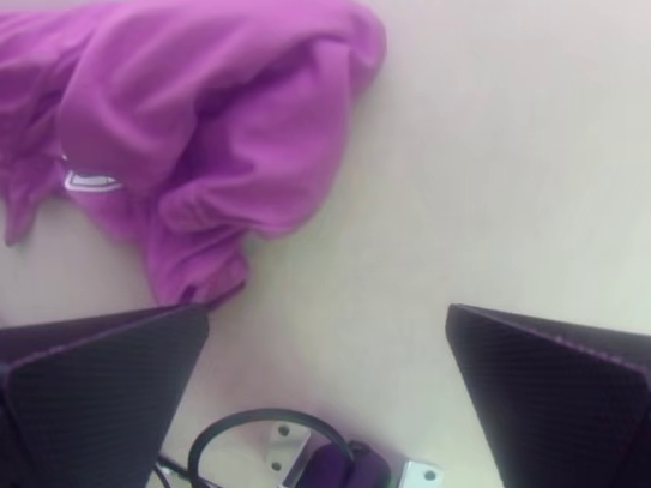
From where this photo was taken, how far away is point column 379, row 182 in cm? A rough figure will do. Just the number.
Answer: 20
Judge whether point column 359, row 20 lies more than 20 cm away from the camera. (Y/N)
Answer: N
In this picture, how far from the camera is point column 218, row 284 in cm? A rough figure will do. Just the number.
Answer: 21
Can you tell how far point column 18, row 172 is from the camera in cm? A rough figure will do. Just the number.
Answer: 27
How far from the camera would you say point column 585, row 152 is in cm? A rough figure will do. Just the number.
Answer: 17
